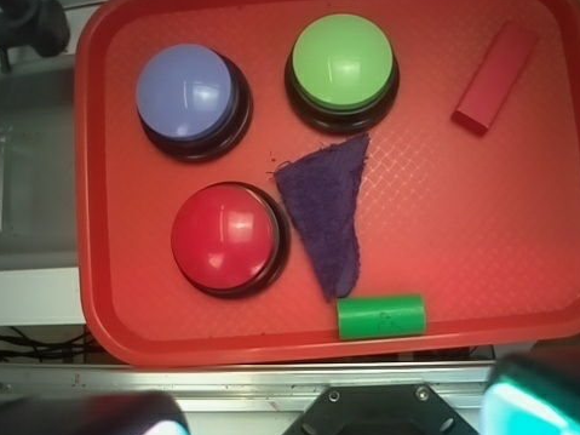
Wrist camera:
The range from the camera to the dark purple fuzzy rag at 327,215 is 29 cm.
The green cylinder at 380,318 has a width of 3 cm.
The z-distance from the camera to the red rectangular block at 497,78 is 30 cm.
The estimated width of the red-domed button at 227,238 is 8 cm.
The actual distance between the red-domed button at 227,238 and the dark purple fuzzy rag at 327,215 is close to 7 cm.
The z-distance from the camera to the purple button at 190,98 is 27 cm.
